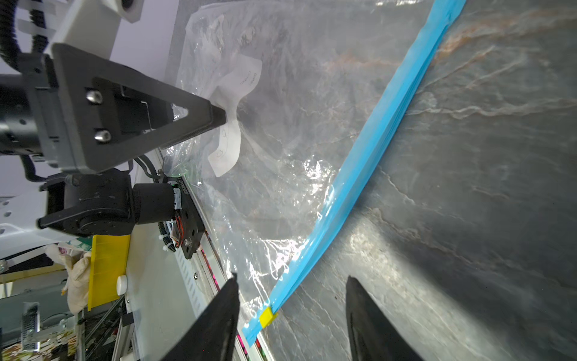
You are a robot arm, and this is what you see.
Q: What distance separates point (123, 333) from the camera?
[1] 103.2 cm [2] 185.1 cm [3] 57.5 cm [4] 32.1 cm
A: [3] 57.5 cm
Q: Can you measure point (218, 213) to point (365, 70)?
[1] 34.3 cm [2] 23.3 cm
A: [2] 23.3 cm
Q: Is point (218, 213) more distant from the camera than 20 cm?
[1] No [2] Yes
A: [2] Yes
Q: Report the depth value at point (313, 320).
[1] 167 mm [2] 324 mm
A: [1] 167 mm
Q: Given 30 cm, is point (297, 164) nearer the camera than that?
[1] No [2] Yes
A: [2] Yes
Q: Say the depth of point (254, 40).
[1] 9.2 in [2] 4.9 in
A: [1] 9.2 in
